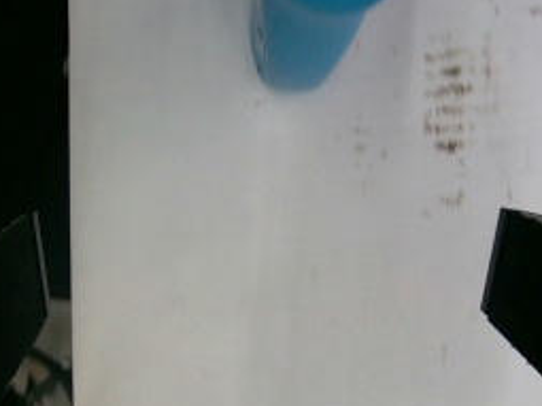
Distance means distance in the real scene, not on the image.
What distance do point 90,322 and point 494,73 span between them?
294 millimetres

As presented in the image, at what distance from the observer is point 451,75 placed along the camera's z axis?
11.51 inches

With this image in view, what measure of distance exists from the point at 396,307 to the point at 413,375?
0.044 meters

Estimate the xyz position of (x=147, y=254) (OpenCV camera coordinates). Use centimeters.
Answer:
(-7.9, 3.2, 28.7)

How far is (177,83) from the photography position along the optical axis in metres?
0.283

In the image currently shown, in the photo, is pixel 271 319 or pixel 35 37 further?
pixel 35 37

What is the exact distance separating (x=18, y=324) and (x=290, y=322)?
8.90 inches

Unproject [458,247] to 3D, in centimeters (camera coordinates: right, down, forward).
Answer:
(11.3, 2.7, 29.8)

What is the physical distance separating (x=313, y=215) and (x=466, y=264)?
0.320 feet

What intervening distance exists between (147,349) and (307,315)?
104 mm

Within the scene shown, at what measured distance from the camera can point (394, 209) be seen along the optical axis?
0.966 ft

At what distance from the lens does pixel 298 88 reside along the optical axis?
26.7cm

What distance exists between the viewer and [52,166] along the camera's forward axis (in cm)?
38.6

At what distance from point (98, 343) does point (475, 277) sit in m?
0.239

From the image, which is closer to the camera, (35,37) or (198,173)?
(198,173)

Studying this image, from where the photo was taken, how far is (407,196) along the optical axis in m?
0.294

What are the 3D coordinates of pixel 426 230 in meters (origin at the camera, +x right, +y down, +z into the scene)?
(0.094, 0.017, 0.296)

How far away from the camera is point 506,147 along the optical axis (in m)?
0.296

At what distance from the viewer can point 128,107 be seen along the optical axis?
0.282 meters

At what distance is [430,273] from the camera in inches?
11.71
